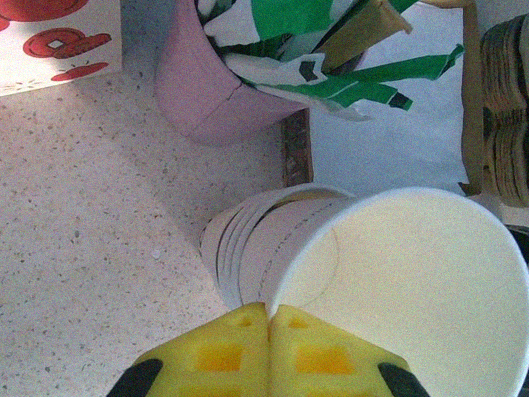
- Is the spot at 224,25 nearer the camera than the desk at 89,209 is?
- yes
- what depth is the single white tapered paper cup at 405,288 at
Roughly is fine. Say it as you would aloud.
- fourteen centimetres
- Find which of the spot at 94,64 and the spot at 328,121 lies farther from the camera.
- the spot at 328,121
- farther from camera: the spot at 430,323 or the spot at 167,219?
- the spot at 167,219
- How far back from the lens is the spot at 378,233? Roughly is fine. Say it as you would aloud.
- fourteen centimetres
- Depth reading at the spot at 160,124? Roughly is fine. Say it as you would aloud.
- thirty centimetres
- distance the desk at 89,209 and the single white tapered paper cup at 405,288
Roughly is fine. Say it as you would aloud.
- twenty-four centimetres
